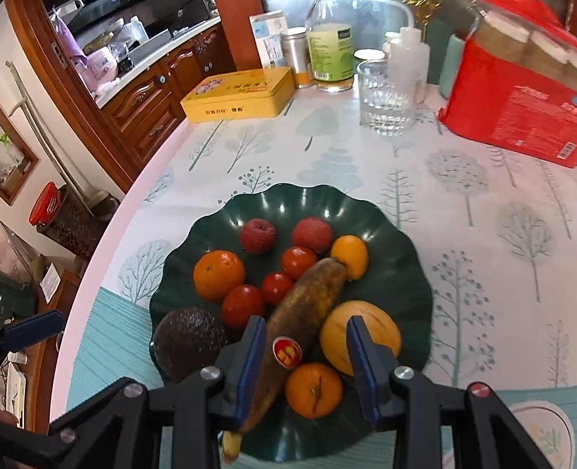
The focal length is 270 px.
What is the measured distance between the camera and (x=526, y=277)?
0.18 metres

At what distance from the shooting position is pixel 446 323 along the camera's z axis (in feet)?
0.60

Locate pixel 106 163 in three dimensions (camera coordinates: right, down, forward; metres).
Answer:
(-0.780, -0.318, 0.898)

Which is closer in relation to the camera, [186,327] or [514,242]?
[186,327]

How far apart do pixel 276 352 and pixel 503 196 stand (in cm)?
30.3

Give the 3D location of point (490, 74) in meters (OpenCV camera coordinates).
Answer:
(0.223, -0.191, 0.191)

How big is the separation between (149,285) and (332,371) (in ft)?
0.71

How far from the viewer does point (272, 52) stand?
0.42 m

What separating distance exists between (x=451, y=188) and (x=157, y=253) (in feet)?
1.14

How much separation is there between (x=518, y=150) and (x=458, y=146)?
111 millimetres

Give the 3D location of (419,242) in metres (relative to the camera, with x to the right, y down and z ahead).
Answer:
(0.124, 0.006, 0.228)

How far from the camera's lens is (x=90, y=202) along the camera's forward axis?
3.580 feet

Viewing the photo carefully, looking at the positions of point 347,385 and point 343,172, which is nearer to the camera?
point 347,385

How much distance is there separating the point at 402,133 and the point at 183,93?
4.686ft

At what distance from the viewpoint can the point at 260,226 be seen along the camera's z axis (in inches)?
9.22

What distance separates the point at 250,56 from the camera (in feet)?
1.49

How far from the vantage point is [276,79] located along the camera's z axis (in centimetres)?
36.6

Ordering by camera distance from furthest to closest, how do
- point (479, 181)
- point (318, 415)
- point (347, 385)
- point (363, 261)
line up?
1. point (479, 181)
2. point (363, 261)
3. point (347, 385)
4. point (318, 415)

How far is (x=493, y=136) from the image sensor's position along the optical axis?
0.27 m

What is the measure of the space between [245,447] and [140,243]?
26.3 cm

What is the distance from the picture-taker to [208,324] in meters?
0.17

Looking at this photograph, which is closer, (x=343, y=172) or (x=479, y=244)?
(x=479, y=244)

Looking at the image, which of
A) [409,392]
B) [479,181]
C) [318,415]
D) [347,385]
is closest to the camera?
[409,392]
